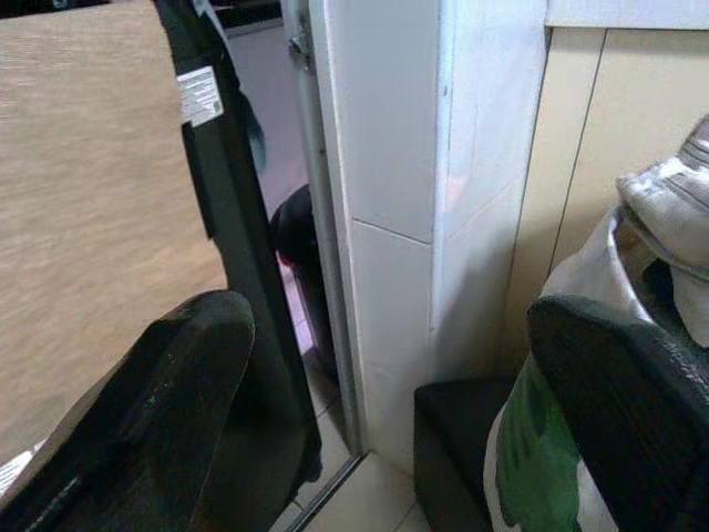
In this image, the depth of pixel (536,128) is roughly 563 millimeters.
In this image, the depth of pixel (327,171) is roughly 527 millimeters.
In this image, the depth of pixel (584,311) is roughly 84 millimeters.
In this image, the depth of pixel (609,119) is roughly 505 millimeters.
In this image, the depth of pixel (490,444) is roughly 471 millimeters.
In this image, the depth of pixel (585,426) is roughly 82 millimeters.
